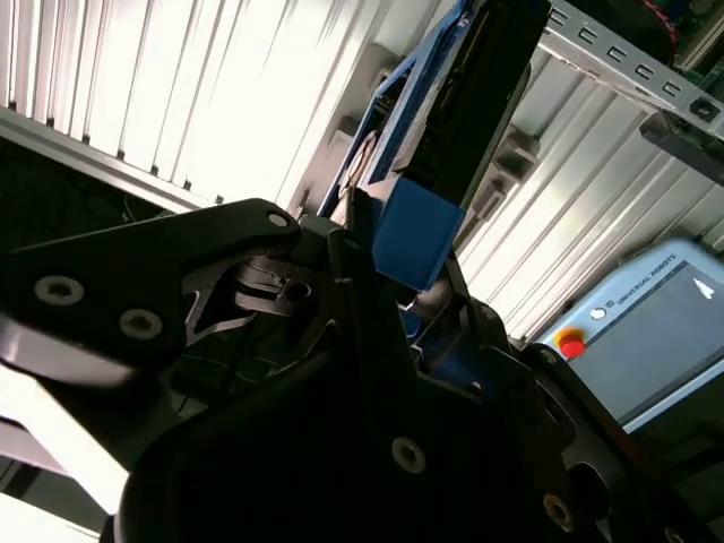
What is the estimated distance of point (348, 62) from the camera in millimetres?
441

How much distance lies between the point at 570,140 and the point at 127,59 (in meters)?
0.467

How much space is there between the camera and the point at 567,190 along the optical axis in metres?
0.500

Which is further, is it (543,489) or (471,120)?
(471,120)

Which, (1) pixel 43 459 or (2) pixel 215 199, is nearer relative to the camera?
(1) pixel 43 459

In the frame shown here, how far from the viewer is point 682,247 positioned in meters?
0.493

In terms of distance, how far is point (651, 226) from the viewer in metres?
0.517

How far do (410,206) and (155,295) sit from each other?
0.077m

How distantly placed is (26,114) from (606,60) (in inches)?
22.21

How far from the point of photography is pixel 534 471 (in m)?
0.075

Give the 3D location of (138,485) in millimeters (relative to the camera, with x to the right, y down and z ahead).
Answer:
(-28, 27, 55)

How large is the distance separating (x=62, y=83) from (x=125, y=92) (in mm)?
66

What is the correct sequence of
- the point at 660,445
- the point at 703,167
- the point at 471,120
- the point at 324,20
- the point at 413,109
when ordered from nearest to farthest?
the point at 471,120 < the point at 413,109 < the point at 703,167 < the point at 324,20 < the point at 660,445

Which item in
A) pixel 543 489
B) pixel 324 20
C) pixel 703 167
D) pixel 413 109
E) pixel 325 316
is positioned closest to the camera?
pixel 543 489

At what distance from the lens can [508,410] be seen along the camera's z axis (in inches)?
3.39

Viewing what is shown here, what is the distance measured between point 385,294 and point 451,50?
95 millimetres

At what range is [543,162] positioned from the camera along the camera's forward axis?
484 mm

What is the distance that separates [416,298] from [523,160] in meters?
0.368

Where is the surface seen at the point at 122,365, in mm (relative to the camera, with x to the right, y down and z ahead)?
(-34, 14, 63)

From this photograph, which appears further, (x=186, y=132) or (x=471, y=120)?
(x=186, y=132)

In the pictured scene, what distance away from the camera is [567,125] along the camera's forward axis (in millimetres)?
461

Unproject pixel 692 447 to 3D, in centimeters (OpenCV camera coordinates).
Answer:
(150.6, 80.9, 200.5)

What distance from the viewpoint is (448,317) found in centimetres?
13.0
